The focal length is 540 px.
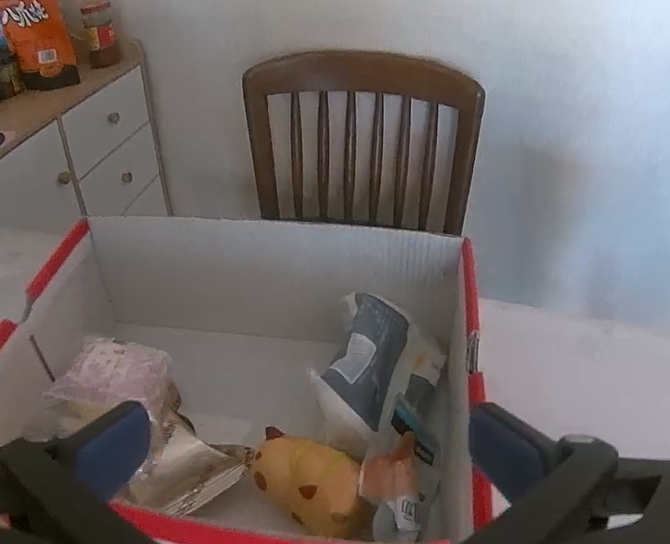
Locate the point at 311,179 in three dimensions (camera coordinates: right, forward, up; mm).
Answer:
(-49, 1131, 195)

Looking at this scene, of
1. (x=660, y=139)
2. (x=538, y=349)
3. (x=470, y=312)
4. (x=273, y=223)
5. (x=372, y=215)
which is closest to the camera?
(x=470, y=312)

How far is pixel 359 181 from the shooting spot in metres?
1.119

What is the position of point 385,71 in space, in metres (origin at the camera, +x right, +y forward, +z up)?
(0.094, 0.950, 0.369)

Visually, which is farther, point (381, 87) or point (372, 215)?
point (372, 215)

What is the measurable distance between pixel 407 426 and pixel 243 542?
0.154m

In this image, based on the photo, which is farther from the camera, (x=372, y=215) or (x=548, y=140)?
(x=372, y=215)

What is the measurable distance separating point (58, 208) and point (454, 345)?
0.768m

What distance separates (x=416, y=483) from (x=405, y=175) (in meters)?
0.849

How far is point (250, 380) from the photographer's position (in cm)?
38.9

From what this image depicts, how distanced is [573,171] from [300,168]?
1.839ft

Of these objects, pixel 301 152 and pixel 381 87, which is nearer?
pixel 381 87

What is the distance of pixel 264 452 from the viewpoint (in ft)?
0.965

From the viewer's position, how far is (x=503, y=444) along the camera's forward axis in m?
0.109

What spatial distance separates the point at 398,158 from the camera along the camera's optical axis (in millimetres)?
1067

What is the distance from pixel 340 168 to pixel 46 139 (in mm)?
585

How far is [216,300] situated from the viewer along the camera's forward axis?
40.4cm

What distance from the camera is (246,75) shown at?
38.02 inches

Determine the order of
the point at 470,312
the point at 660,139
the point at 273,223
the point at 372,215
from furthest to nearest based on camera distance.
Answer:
the point at 372,215
the point at 660,139
the point at 273,223
the point at 470,312

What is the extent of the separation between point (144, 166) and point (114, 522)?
1162mm

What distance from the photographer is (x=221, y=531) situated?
0.635 ft

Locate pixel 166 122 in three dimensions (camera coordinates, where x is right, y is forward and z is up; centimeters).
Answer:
(-37.4, 114.5, 33.7)

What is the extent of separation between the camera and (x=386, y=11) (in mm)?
908
